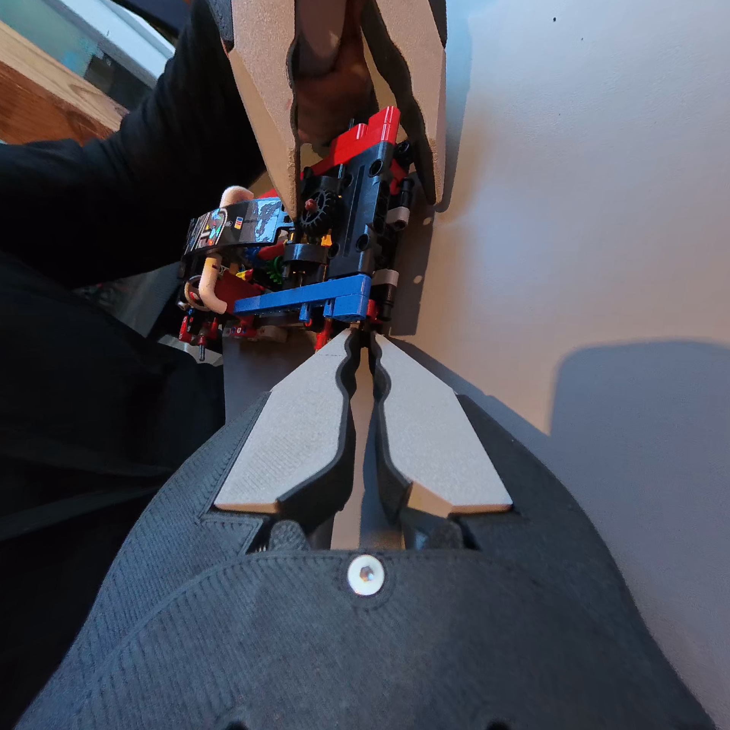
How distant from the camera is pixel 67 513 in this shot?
20.1cm

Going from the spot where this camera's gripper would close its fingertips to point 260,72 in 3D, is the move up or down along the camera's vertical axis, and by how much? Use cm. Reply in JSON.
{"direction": "up", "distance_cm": 10.3}

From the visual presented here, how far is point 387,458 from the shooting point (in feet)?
0.245

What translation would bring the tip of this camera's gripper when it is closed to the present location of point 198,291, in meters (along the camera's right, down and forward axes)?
(-0.093, -0.028, 0.019)

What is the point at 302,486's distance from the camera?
0.067 metres

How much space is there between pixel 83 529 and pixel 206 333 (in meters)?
0.156

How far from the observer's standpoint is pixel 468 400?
3.69 inches

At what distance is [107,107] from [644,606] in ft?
4.197

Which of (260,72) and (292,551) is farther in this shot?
(260,72)

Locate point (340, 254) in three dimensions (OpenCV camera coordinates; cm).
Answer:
(-1.0, -4.6, 12.8)

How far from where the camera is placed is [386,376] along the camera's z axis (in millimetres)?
104

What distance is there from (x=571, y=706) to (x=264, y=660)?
0.128ft

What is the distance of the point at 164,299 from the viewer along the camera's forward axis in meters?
0.438

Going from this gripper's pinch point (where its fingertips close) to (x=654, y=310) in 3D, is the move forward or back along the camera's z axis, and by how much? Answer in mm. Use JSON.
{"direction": "back", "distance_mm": 56}

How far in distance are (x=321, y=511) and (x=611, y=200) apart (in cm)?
14.1

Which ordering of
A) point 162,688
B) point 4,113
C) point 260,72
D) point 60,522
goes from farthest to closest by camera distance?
point 4,113, point 60,522, point 260,72, point 162,688

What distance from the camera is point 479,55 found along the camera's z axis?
0.164 m

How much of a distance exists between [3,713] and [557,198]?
1.230 ft

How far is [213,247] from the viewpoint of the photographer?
16.5cm

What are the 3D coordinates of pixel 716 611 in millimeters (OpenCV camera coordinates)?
(88, 61, 76)

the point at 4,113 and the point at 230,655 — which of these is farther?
the point at 4,113

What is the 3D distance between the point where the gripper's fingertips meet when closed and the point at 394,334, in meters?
0.017

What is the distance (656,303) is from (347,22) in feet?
0.680

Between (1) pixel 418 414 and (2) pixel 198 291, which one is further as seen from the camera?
(2) pixel 198 291

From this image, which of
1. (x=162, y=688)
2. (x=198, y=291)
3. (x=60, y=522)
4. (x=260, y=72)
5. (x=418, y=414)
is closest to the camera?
(x=162, y=688)

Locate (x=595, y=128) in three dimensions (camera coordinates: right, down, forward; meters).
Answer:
(0.090, -0.092, 0.119)

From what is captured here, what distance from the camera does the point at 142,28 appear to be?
3457 mm
